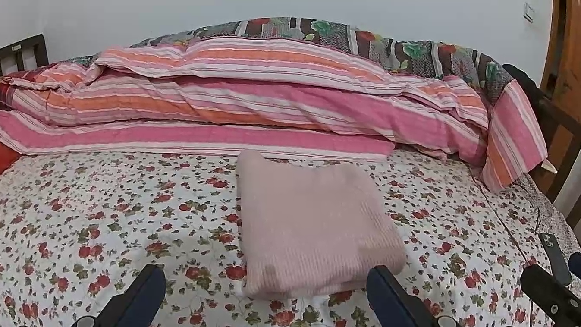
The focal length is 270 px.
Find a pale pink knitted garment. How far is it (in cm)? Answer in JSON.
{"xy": [313, 227], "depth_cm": 32.0}
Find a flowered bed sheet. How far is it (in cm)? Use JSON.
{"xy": [98, 240], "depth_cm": 33.1}
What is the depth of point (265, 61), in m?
0.539
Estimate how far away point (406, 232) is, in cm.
38.1
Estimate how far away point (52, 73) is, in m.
0.553
